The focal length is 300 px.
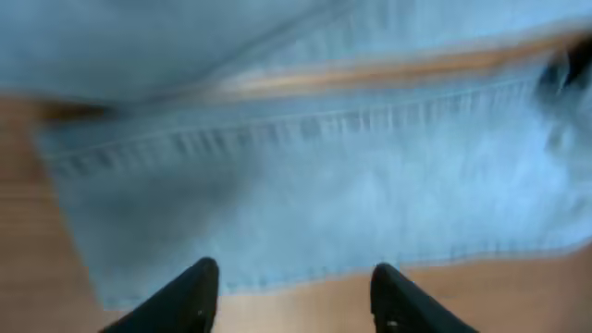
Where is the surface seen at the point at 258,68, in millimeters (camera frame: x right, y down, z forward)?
(-28, -71, 218)

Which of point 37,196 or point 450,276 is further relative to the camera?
point 450,276

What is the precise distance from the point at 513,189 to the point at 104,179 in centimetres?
38.6

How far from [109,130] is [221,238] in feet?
0.371

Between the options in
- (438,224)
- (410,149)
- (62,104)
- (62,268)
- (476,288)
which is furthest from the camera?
(476,288)

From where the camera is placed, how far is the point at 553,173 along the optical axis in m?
0.332

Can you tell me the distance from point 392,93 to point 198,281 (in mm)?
225

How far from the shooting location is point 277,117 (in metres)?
0.230

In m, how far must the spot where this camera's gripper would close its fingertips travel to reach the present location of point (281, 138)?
0.152

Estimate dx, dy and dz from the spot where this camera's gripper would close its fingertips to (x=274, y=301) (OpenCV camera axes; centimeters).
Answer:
(-2.0, 8.8, 17.8)

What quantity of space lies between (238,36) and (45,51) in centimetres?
11.7

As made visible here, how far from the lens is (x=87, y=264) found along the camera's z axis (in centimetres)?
22.0

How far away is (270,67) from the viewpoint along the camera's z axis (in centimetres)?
22.0

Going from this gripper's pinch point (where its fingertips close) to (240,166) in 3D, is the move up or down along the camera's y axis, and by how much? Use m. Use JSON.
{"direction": "up", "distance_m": 0.034}

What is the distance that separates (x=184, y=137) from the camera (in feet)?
0.707

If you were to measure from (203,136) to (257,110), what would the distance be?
0.044 m

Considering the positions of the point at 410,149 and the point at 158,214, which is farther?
the point at 410,149

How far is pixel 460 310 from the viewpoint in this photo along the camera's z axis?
34.9cm

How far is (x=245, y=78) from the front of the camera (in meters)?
0.217

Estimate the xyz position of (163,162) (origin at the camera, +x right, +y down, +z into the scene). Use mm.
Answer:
(-96, -4, 216)

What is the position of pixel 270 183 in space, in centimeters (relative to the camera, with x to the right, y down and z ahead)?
(-2.1, 1.3, 24.3)

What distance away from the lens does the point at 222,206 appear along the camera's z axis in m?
0.237

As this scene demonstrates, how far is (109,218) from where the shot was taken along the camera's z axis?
0.216 metres

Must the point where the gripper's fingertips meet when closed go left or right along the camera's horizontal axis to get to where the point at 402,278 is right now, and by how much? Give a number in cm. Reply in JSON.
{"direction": "right", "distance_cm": 2.9}

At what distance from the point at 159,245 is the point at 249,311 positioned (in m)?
0.101

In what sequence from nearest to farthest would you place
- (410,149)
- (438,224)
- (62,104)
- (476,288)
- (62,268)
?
(62,104) < (62,268) < (410,149) < (438,224) < (476,288)

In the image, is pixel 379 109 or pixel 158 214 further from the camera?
pixel 379 109
